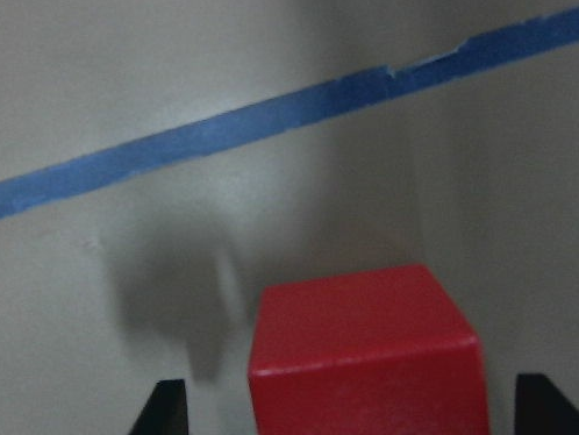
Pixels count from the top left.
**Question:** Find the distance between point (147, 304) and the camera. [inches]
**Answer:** Estimated at 6.4 in.

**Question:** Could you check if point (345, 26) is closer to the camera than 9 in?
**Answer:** yes

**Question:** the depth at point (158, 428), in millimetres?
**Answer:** 125 mm.

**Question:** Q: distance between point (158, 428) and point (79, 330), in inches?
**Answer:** I get 2.1 in.

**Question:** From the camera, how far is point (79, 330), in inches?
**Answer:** 6.5 in, roughly.

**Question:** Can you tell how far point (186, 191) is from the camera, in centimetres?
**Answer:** Depth: 15.5 cm.

